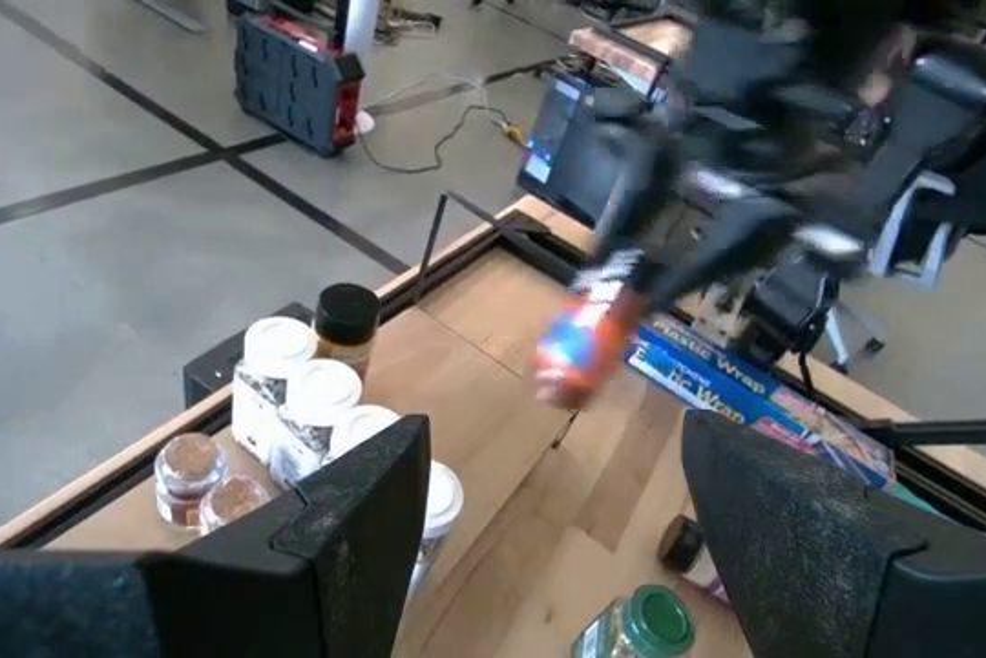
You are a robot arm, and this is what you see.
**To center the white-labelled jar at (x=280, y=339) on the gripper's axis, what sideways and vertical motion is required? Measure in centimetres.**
15.0 centimetres to the left, then 7.7 centimetres down.

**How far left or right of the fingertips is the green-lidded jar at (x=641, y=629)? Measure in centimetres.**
7.9 centimetres to the right.

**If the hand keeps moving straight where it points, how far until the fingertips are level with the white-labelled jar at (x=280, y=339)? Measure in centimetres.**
Approx. 25.9 centimetres.

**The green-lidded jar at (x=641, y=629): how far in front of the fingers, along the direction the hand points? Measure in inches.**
Approx. 7.2 inches.

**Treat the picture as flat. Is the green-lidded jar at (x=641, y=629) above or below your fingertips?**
Below.

